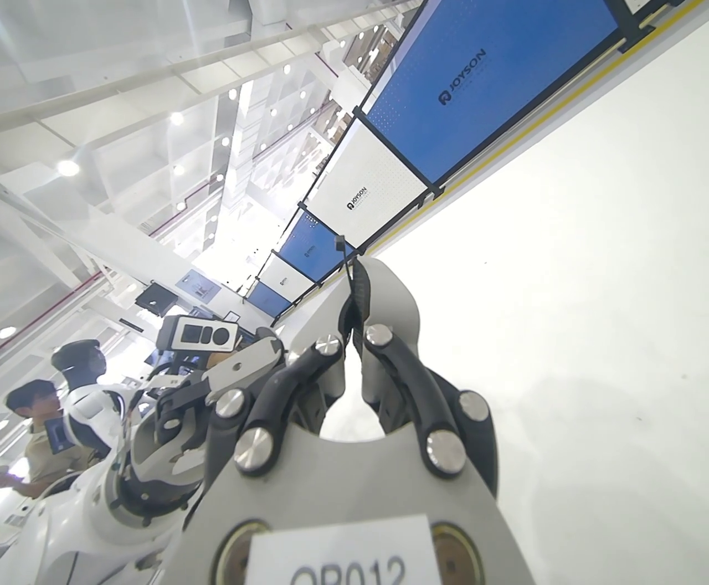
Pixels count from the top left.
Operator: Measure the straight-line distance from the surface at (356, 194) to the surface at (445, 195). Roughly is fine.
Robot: That's roughly 3 feet.
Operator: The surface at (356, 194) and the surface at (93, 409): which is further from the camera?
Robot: The surface at (356, 194), I'd say.
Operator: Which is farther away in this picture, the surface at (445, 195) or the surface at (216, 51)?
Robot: The surface at (216, 51) is the more distant one.
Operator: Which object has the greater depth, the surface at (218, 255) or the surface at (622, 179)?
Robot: The surface at (218, 255), it's more distant.
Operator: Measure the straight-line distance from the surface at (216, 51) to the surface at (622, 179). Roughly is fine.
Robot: They're about 16 feet apart.
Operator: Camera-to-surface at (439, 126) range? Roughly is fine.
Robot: That's 6 feet.
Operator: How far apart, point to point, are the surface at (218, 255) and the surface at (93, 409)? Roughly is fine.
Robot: It's about 14 feet.
